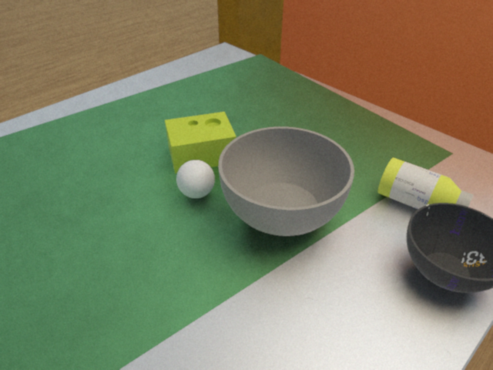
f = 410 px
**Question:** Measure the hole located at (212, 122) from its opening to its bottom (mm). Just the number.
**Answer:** 7

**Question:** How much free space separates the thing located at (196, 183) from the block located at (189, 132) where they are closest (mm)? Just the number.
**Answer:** 25

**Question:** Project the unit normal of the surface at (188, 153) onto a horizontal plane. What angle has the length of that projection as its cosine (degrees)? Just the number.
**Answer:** 0

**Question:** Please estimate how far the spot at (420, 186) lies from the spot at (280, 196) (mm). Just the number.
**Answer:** 164

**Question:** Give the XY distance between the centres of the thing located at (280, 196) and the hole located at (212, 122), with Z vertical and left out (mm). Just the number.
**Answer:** 160

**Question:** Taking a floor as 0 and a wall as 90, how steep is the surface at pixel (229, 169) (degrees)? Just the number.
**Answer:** 77

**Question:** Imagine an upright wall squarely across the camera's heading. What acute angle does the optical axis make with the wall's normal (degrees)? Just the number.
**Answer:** 41

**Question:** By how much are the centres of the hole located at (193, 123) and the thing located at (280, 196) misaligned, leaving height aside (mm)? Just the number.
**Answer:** 176

